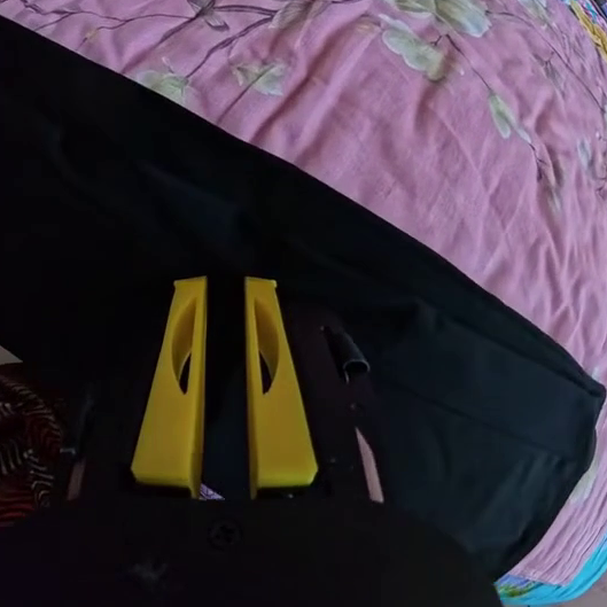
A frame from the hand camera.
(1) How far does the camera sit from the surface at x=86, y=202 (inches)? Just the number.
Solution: 5.3
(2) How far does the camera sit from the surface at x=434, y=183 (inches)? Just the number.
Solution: 7.6
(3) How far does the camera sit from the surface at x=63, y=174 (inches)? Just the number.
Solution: 5.1
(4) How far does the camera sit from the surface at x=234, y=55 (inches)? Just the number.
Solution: 6.6
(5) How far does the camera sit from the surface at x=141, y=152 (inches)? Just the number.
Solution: 5.7
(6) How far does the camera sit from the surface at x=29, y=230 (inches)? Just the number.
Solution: 4.9
